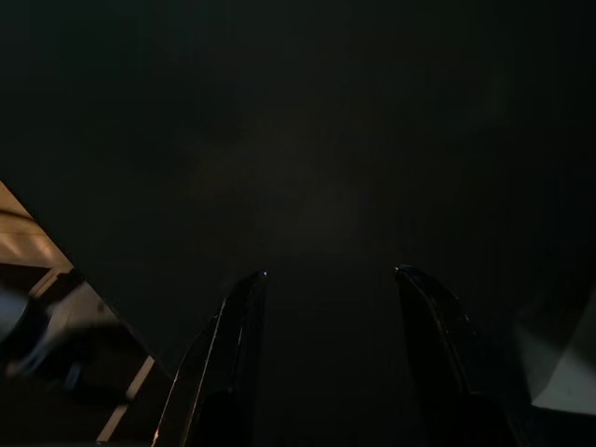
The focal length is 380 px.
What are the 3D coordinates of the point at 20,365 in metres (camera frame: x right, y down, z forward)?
(-0.245, 0.129, 0.333)

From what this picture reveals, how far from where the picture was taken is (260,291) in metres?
0.096

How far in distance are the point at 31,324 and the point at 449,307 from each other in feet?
1.279

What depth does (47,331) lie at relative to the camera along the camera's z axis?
13.53 inches

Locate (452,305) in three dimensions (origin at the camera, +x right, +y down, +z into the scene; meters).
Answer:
(0.034, 0.019, 0.084)

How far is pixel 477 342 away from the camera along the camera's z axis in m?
0.075

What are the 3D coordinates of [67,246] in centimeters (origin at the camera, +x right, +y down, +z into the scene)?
(-15.5, 1.8, 25.2)

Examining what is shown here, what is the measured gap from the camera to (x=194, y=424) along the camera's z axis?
6.3 centimetres

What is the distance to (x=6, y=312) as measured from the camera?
0.342 m

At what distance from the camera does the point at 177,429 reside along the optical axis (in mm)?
62

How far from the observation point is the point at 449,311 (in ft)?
0.271

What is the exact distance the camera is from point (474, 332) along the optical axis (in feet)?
0.253

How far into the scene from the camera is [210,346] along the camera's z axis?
0.076 metres
